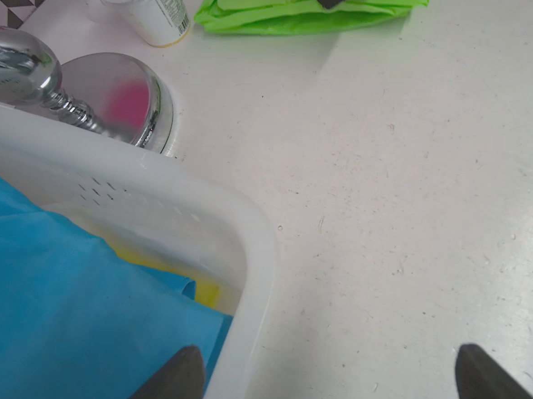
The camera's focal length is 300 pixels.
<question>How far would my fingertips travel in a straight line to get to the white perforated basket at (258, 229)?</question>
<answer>2in</answer>
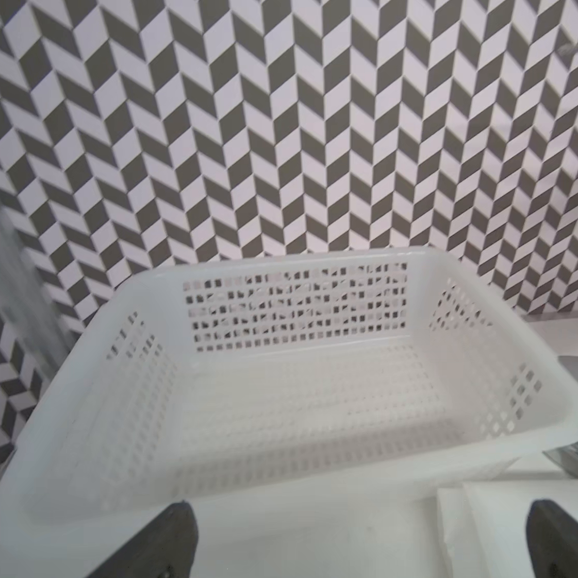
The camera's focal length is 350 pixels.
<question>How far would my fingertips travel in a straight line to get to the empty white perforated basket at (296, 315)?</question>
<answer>12in</answer>
